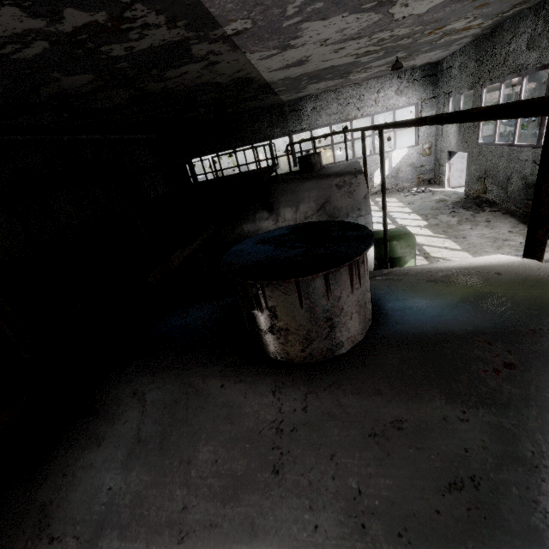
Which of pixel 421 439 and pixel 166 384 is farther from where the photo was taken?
pixel 166 384

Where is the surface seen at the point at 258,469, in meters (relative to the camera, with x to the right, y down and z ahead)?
(-0.06, 0.75, 1.05)

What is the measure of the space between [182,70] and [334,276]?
8.62 metres

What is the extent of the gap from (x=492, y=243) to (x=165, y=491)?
1190 cm

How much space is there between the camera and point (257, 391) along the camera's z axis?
1.26 meters

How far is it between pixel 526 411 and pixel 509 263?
106 centimetres

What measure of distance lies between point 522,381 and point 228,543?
4.01 ft

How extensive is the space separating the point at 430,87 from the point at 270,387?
21.3m

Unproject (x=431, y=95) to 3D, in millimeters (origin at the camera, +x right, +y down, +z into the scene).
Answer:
(9498, -10792, 16562)

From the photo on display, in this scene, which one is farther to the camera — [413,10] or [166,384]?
[413,10]

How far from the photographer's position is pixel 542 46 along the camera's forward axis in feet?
29.0

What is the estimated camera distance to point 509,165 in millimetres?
11102

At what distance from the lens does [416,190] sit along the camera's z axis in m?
18.2

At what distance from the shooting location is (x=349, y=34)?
24.9 feet

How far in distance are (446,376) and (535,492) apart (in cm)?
39

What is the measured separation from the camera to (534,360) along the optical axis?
3.55 ft

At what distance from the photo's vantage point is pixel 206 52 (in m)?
6.45

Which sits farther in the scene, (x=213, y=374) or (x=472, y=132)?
(x=472, y=132)

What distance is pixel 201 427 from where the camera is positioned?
1.21m

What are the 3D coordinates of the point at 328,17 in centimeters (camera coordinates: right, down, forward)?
(119, -571, 611)

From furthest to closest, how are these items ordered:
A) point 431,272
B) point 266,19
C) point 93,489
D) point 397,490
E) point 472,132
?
point 472,132
point 266,19
point 431,272
point 93,489
point 397,490

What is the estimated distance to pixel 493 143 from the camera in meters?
12.0

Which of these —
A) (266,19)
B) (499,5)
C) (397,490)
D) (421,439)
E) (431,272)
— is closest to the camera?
(397,490)
